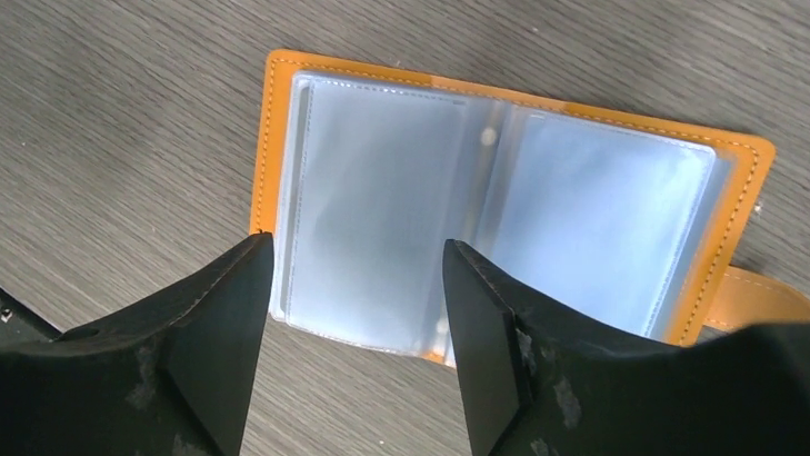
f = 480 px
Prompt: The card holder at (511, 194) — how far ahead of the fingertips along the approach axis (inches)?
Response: 0.6 in

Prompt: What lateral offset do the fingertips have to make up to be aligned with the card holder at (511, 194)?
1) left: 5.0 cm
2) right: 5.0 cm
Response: 2) right: 5.0 cm

